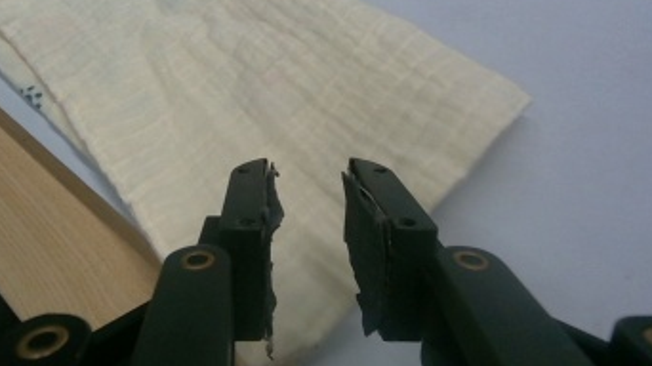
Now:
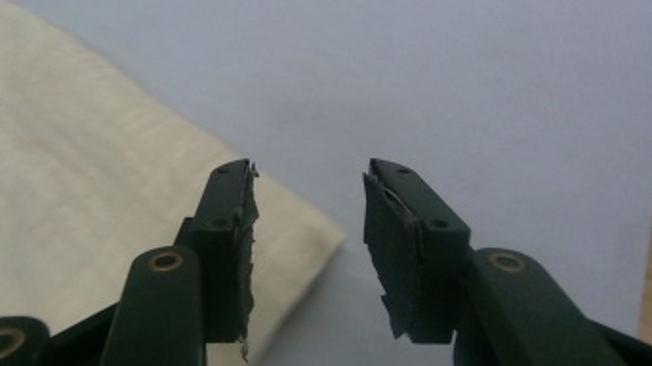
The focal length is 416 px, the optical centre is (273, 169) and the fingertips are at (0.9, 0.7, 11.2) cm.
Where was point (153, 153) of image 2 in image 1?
[360, 22]
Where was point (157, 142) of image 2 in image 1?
[361, 15]
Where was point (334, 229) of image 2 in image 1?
[520, 92]
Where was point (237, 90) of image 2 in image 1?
out of view
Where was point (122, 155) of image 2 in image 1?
[335, 21]
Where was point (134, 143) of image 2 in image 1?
[341, 15]
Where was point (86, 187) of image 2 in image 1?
[302, 46]
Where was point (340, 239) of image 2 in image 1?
[524, 103]
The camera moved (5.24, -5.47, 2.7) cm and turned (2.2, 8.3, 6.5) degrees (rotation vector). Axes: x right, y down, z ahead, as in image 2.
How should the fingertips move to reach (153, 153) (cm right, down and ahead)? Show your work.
Match in image 1: (360, 22)
Lens distortion: small
With the camera's turn undone = (360, 22) rotated by (-2.2, -8.3, -6.5) degrees = (282, 37)
Parallax in x = 282 - 153 = 129 px
Pixels from centre = 282 - 273 = 9 px
Depth = (focal length * move right - pixels from centre * move ahead) / parallax = (416 * 5.24 - 9 * 2.7) / 129 = (2179.84 - 24.3) / 129 = 2155.54 / 129 = 16.7 cm
Right of the camera = (x - centre x) * depth / focal length = (153 - 273) * 16.7 / 416 = -4.8 cm
Down from the camera = (y - centre y) * depth / focal length = (153 - 169) * 16.7 / 416 = -0.6 cm
From the fingertips = (right, down, depth) - fingertips = (-4.8, -0.6, 16.7) - (0.9, 0.7, 11.2) = (-5.7, -1.3, 5.5) cm
Would closing now pinch that exact spot? no
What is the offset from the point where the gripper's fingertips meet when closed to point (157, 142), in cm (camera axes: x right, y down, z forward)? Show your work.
Match in image 1: (361, 15)
Lens distortion: small
With the camera's turn undone = (361, 15) rotated by (-2.2, -8.3, -6.5) degrees = (282, 30)
Parallax in x = 282 - 157 = 125 px
Pixels from centre = 282 - 273 = 9 px
Depth = (focal length * move right - pixels from centre * move ahead) / parallax = (416 * 5.24 - 9 * 2.7) / 125 = (2179.84 - 24.3) / 125 = 2155.54 / 125 = 17.2 cm
Right of the camera = (x - centre x) * depth / focal length = (157 - 273) * 17.2 / 416 = -4.8 cm
Down from the camera = (y - centre y) * depth / focal length = (142 - 169) * 17.2 / 416 = -1.1 cm
From the fingertips = (right, down, depth) - fingertips = (-4.8, -1.1, 17.2) - (0.9, 0.7, 11.2) = (-5.7, -1.8, 6.0) cm
Would closing now pinch that exact spot? no
